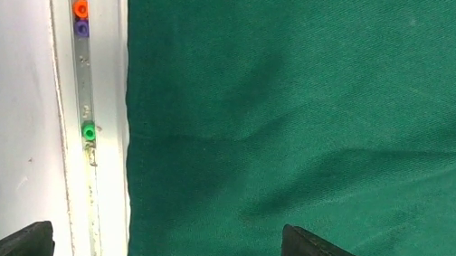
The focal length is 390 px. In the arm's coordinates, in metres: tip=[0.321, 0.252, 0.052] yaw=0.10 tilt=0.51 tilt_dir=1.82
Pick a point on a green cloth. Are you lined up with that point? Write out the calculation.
Green cloth: at (341, 88)
Going straight down, the gripper lands at: (173, 195)
Offset right in the picture ~ 0.069 m
Offset up in the picture ~ 0.050 m
Picture right, in the arm's axes = (cos(yaw), sin(yaw)) = (cos(0.10), sin(0.10)) = (0.995, 0.100)
Picture up, in the arm's axes = (-sin(yaw), cos(yaw)) = (-0.100, 0.995)
Move = offset right * picture right + offset up * picture up = 0.069 * (0.995, 0.100) + 0.050 * (-0.100, 0.995) = (0.064, 0.057) m
New position = tip + move = (0.321, 0.252) + (0.064, 0.057) = (0.385, 0.309) m
Distance to move = sqrt(0.064**2 + 0.057**2) = 0.086 m
Lined up (within 0.02 m)? 0.086 >= 0.02, so no
